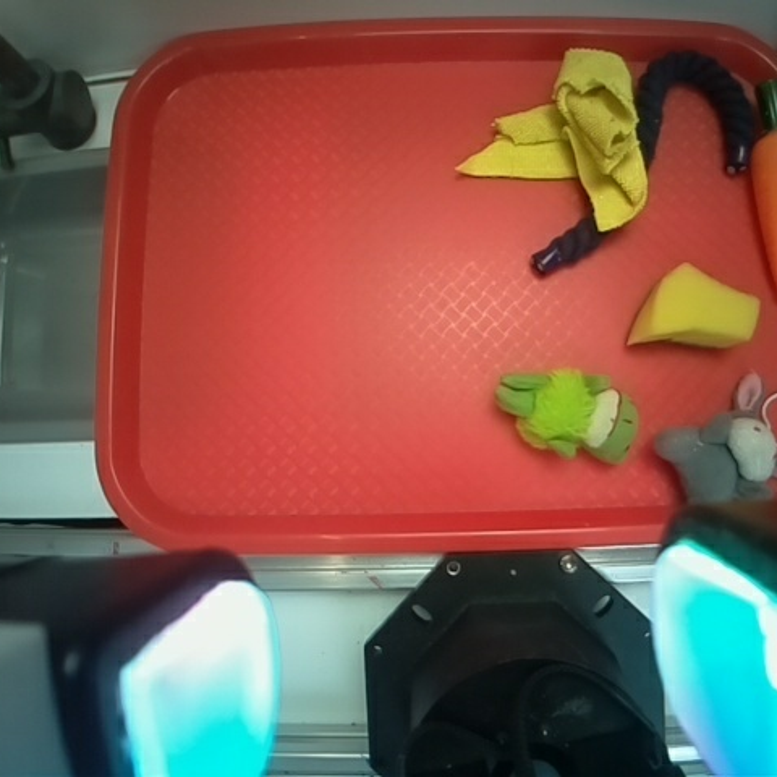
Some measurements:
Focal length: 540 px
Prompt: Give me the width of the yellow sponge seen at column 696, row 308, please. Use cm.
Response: ~4.2 cm

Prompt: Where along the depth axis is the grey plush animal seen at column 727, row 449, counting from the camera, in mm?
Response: ~273 mm

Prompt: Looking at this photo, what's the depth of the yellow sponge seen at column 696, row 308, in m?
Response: ~0.281 m

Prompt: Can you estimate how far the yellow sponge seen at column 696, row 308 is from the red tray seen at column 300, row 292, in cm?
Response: ~21.7 cm

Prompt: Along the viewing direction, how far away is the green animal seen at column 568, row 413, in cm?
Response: ~27.1 cm

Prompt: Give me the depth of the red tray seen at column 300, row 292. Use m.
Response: ~0.300 m

